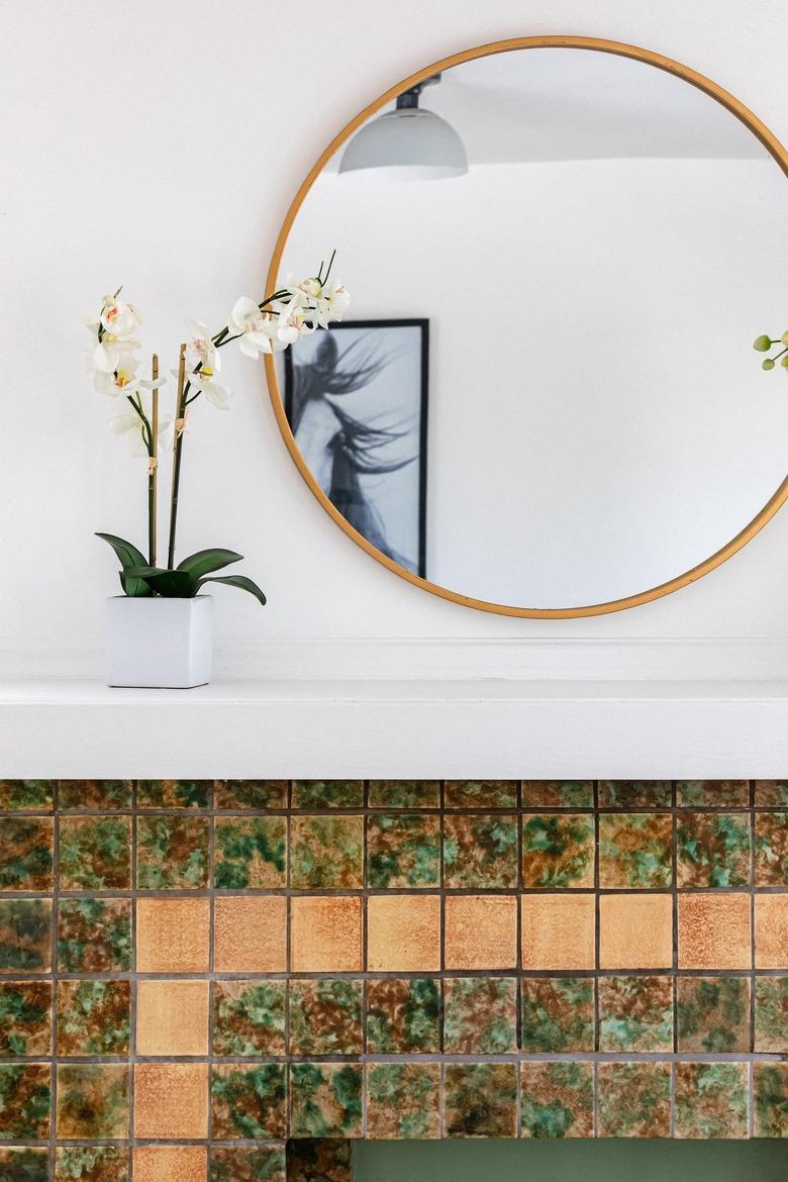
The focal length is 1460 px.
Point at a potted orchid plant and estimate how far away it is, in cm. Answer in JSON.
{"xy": [173, 589], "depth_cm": 194.4}
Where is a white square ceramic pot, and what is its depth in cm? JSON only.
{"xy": [159, 642], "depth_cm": 192.5}
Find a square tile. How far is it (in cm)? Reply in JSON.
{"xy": [249, 1100], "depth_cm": 193.6}
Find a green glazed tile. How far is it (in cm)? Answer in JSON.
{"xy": [250, 1017], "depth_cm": 193.9}
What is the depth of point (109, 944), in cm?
194.3
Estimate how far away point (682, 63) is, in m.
2.05
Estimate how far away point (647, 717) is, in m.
1.81
